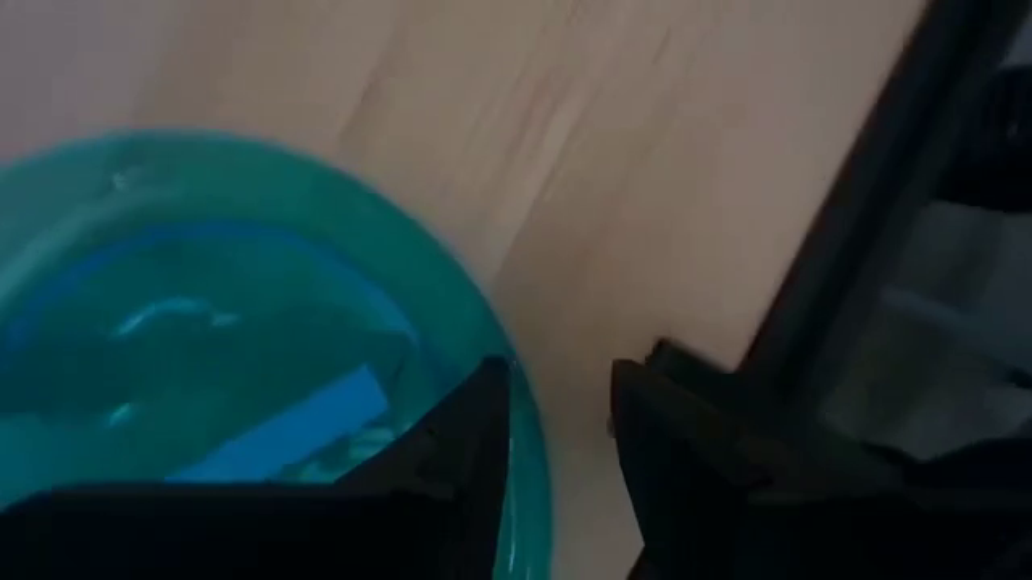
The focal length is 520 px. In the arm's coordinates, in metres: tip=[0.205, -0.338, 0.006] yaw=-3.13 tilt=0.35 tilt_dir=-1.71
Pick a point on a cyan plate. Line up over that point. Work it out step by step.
Cyan plate: at (194, 339)
Going straight down, the gripper lands at: (559, 375)
Gap right in the picture: about -0.083 m
Gap up in the picture: about 0.010 m
Picture right, in the arm's axes = (cos(yaw), sin(yaw)) = (cos(-3.13), sin(-3.13)) = (-1.000, -0.012)
Picture up, in the arm's axes = (-sin(yaw), cos(yaw)) = (0.012, -1.000)
Move = gap right * picture right + gap up * picture up = -0.083 * (-1.000, -0.012) + 0.010 * (0.012, -1.000) = (0.083, -0.009) m
Goal = tip + move = (0.205, -0.338) + (0.083, -0.009) = (0.288, -0.347) m
Length of the move = sqrt(0.083^2 + (-0.009)^2) = 0.083 m
Lined up to begin with (within 0.02 m)? 0.083 >= 0.02, so no
